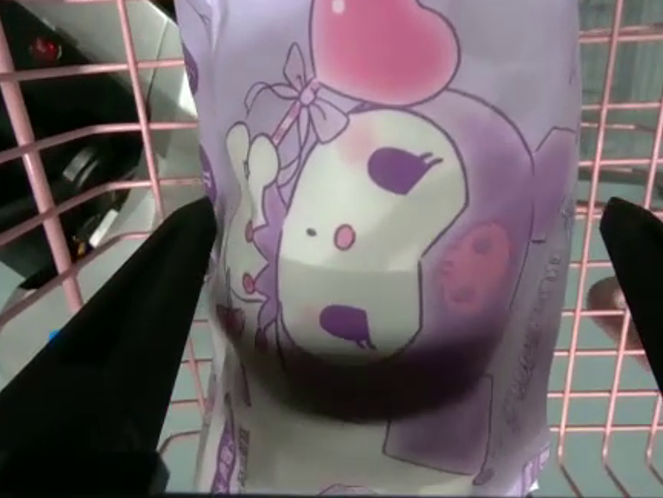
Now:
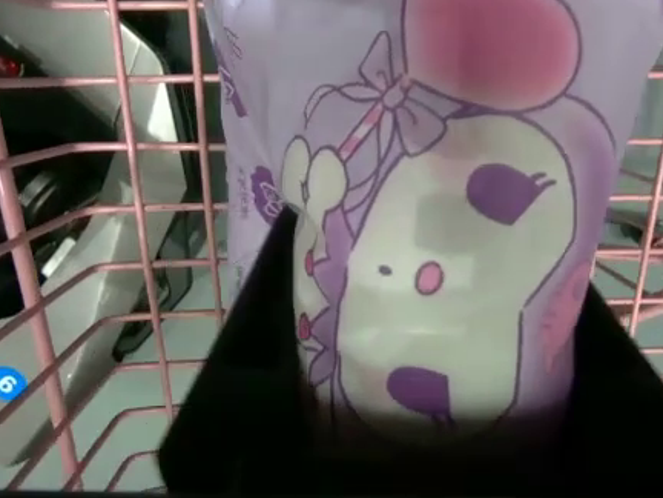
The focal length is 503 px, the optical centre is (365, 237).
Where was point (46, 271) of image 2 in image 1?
[93, 241]
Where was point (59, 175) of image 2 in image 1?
[99, 151]
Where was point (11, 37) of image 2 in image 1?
[48, 19]
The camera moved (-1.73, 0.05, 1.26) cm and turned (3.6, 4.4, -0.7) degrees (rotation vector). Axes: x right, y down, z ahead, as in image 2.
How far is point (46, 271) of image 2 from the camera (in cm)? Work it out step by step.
In image 1: (93, 241)
Lens distortion: small
Corrected for the turn = (93, 241) rotated by (-3.6, -4.4, 0.7) degrees = (40, 270)
Parallax in x = 40 − 46 = -6 px, too small to triangulate
Depth ≈ 64.0 cm
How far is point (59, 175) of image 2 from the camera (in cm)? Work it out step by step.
In image 1: (99, 151)
Lens distortion: small
Corrected for the turn = (99, 151) rotated by (-3.6, -4.4, 0.7) degrees = (51, 177)
Parallax in x = 51 − 59 = -8 px, too small to triangulate
Depth ≈ 62.2 cm
